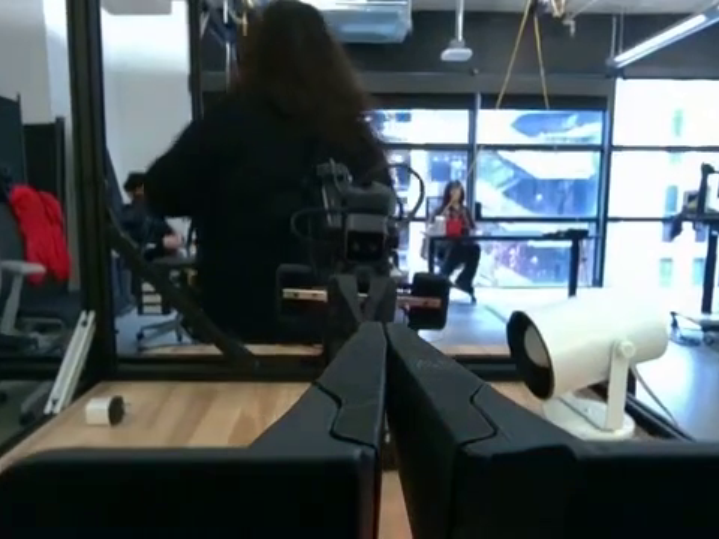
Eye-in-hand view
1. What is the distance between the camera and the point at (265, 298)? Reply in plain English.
The point at (265, 298) lies at roughly 0.89 meters from the camera.
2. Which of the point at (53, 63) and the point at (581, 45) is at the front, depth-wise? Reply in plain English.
Of the point at (53, 63) and the point at (581, 45), the lower depth value goes to the point at (53, 63).
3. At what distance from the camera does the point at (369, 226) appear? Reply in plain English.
The depth at the point at (369, 226) is 0.53 meters.
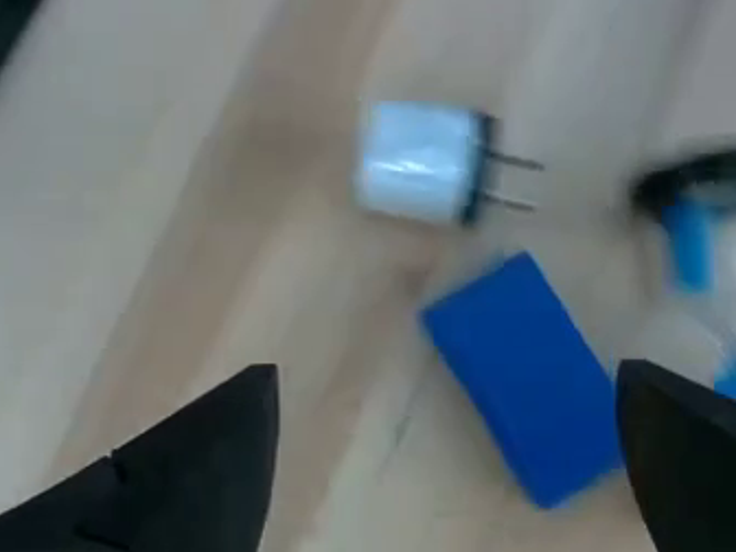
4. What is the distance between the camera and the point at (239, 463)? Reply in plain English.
The point at (239, 463) lies at roughly 0.09 meters from the camera.
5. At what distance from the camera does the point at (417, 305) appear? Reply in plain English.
The depth at the point at (417, 305) is 0.20 meters.
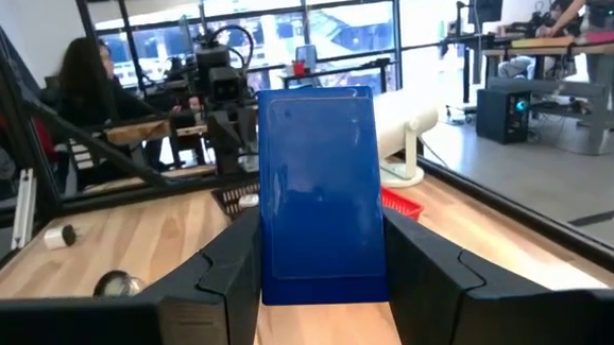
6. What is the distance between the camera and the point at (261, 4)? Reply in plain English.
The point at (261, 4) lies at roughly 3.88 meters from the camera.
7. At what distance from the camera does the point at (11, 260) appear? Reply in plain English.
The depth at the point at (11, 260) is 0.52 meters.
